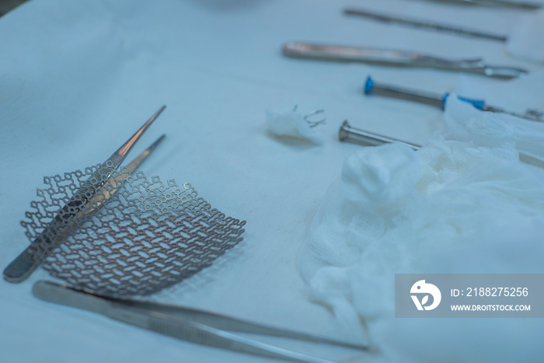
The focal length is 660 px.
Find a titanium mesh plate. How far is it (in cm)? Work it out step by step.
Pixel: (127, 232)
Edge pixels: (22, 225), (240, 239)
Size in the image = √((240 − 22)² + (239 − 225)²) = 218 px
True size ≈ 10.3 cm
Depth = focal length × true size ÷ size in the image = 660 × 10.3 ÷ 218 = 31.2 cm
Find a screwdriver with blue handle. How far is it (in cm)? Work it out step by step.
Pixel: (439, 99)
Edge pixels: (364, 86), (543, 119)
Size in the image = √((543 − 364)² + (119 − 86)²) = 182 px
True size ≈ 11.5 cm
Depth = focal length × true size ÷ size in the image = 660 × 11.5 ÷ 182 = 41.7 cm
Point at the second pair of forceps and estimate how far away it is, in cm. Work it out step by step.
Pixel: (77, 204)
Edge pixels: (8, 280), (164, 106)
Size in the image = √((164 − 8)² + (280 − 106)²) = 234 px
True size ≈ 11.0 cm
Depth = focal length × true size ÷ size in the image = 660 × 11.0 ÷ 234 = 31.0 cm
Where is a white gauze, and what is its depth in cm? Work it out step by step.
Pixel: (291, 126)
Edge pixels: (266, 116), (322, 139)
Size in the image = √((322 − 266)² + (139 − 116)²) = 61 px
True size ≈ 3.4 cm
Depth = focal length × true size ÷ size in the image = 660 × 3.4 ÷ 61 = 36.8 cm
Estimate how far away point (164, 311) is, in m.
0.279
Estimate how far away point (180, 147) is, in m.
0.369
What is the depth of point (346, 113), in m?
0.408
